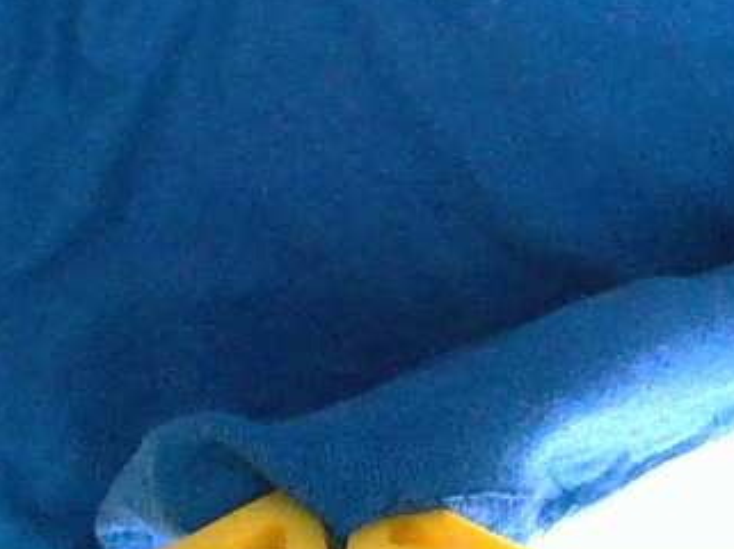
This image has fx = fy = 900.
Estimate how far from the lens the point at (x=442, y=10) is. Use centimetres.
It's 25.7 centimetres away.
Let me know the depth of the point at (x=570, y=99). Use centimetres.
Close to 27.6 centimetres.
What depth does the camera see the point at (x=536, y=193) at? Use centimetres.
It's roughly 27.8 centimetres from the lens.
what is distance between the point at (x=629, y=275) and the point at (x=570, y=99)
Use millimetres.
Estimated: 59 millimetres.
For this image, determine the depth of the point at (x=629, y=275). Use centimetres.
28.9 centimetres.
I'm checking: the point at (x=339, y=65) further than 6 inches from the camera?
yep
